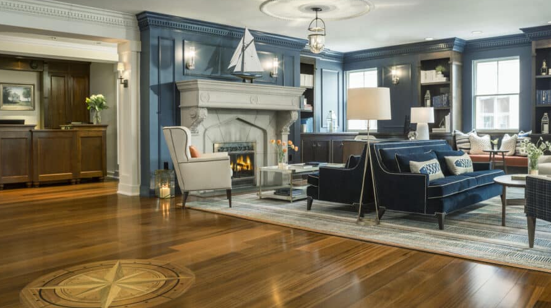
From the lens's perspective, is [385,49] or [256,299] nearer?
[256,299]

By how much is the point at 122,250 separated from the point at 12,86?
7.27 metres

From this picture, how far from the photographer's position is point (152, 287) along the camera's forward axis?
3023 mm

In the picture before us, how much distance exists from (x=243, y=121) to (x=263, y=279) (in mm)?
4892

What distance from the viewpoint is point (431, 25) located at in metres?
7.62

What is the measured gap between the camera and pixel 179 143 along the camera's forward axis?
5.79m

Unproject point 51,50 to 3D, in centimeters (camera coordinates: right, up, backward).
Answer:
(-390, 181, -874)

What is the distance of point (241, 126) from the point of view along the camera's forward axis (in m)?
7.84

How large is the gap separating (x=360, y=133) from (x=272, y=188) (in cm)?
342

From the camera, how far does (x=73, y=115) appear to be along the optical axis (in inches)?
399

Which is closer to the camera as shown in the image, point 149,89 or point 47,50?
point 149,89

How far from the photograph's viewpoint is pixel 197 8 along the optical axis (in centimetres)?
651

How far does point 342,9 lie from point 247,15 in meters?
1.36

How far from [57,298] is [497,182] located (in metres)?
3.92

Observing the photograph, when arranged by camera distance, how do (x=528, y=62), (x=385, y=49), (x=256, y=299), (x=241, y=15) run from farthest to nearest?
1. (x=385, y=49)
2. (x=528, y=62)
3. (x=241, y=15)
4. (x=256, y=299)

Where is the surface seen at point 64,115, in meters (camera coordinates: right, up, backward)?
(-4.24, 0.77, -10.07)

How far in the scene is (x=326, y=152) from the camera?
9919 millimetres

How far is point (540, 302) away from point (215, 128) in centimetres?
544

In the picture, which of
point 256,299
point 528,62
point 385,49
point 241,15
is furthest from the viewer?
point 385,49

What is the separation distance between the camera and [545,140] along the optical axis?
785 centimetres

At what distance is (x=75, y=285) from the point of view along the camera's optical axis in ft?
10.1

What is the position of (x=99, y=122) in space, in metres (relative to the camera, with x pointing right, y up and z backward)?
(-3.37, 0.61, -9.60)
